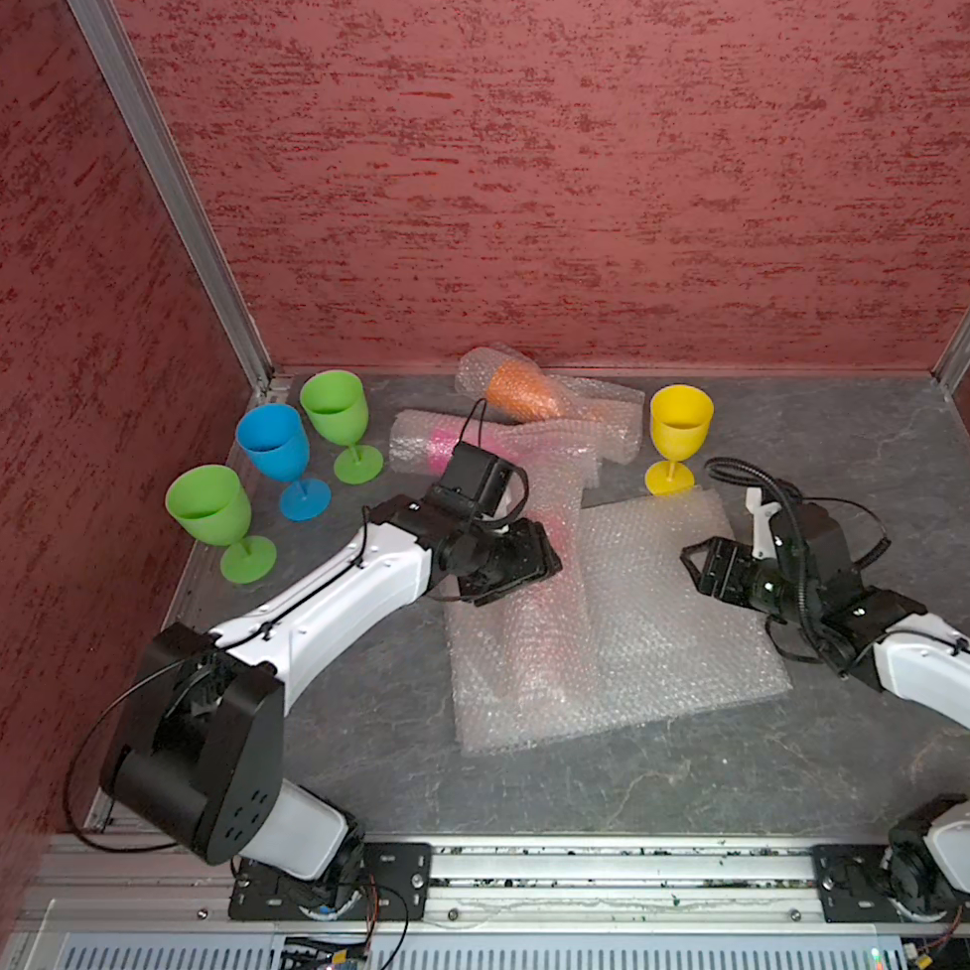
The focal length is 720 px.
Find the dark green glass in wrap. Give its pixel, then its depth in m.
(336, 402), 1.028 m
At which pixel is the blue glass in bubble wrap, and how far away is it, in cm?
(276, 436), 97.4 cm
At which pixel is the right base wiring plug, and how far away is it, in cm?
(936, 966), 72.2 cm
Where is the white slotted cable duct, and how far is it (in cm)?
(414, 959), 71.9 cm
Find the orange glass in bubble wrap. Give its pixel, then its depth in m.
(504, 380), 1.110 m
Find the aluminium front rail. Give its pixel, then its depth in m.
(538, 882), 0.768 m
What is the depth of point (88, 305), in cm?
83.3
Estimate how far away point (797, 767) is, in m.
0.836
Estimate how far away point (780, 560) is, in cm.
69.9
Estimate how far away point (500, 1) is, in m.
0.808
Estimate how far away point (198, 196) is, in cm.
101.0
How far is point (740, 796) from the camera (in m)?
0.816
